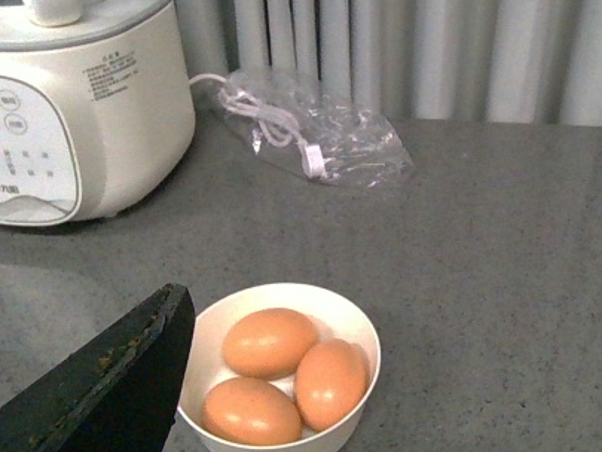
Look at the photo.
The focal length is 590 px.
how wide would u say the smooth orange-brown oval egg at (x=246, y=409) is
In cm, please.
3.5

From where the camera stands, is the bowl at (x=338, y=318) or the smooth orange-brown oval egg at (x=246, y=409) closer?
smooth orange-brown oval egg

how long the smooth orange-brown oval egg at (x=246, y=409) in real life
In cm, please.
5.0

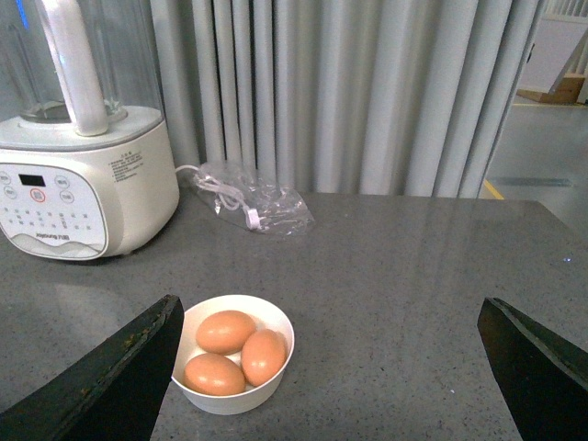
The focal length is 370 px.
From where the camera stands, is the smooth orange-brown oval egg at (x=211, y=374) or the bowl at (x=268, y=316) closer?
smooth orange-brown oval egg

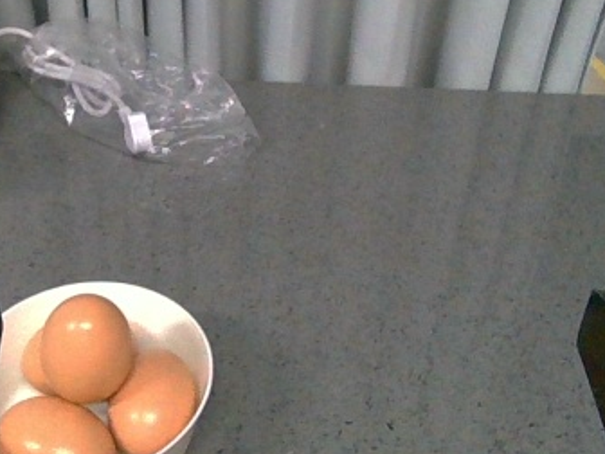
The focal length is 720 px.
From where the camera stands, is the bowl at (x=164, y=326) or the smooth orange-brown oval egg at (x=87, y=345) closer?
smooth orange-brown oval egg

